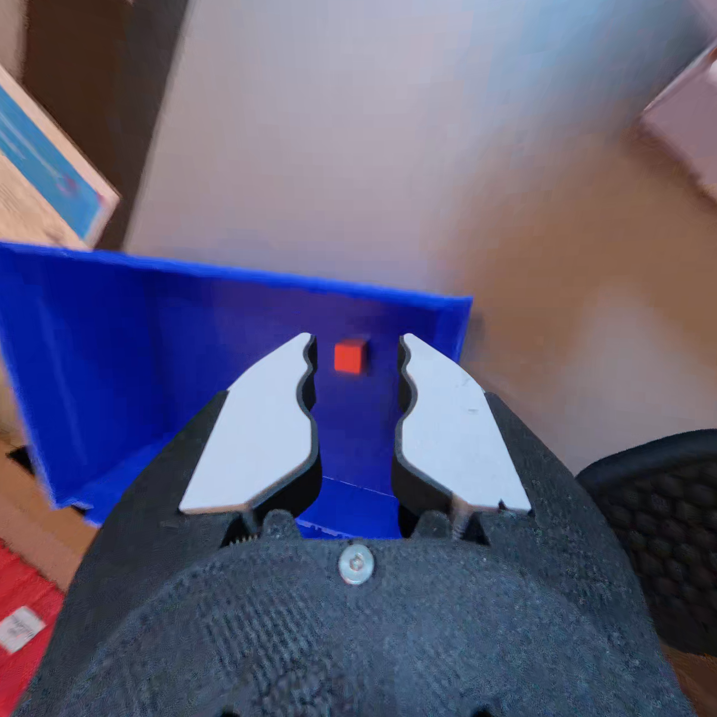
<question>In this picture, how far from the camera is the surface at [99, 505]? Use cm. Roughly is fine. Spell it out.</question>
<answer>Twenty-five centimetres.</answer>
<question>Depth ordering question: the surface at [249, 74] in front of the surface at [180, 437] relative to the camera?</question>
<answer>No.</answer>
<question>How far is the surface at [612, 702] from the surface at [180, 437]? Use cm. Roughly is fine. Spell it out.</question>
<answer>Nine centimetres.</answer>
<question>Depth order question: does the surface at [287, 89] come after the surface at [550, 465] going away from the camera?</question>
<answer>Yes.</answer>
<question>Looking at this photo, is the surface at [90, 355] farther from the camera than the surface at [612, 702]?</question>
<answer>Yes.</answer>
<question>Give the 3D distance separating the surface at [99, 505] and the surface at [287, 89]. Use cm. Roughly is fine. Spell it out.</question>
<answer>Thirty-five centimetres.</answer>
<question>Report the point-to-point distance between the surface at [90, 355] and the surface at [550, 465]. Use cm. Roughly is fine. Spell it out.</question>
<answer>Thirty-two centimetres.</answer>
